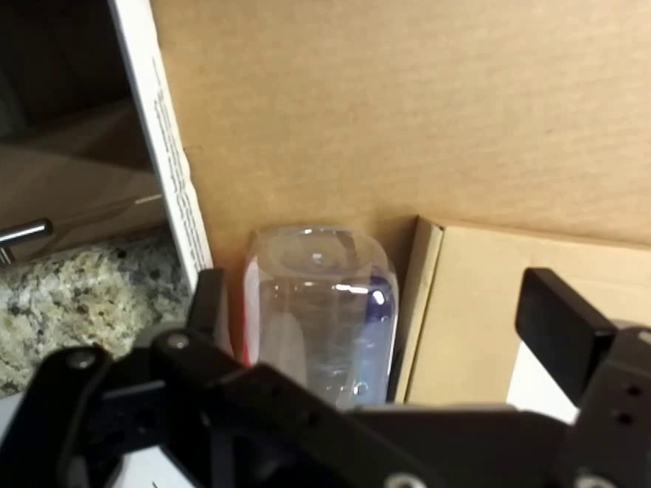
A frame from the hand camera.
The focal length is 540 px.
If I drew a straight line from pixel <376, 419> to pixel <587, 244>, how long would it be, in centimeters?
18.8 cm
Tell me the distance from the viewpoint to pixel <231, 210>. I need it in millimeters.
243 mm
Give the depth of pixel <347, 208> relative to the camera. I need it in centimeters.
25.1 cm
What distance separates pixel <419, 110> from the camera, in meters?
0.238 m
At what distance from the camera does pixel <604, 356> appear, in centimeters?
13.1 cm
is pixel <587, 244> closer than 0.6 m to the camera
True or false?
true
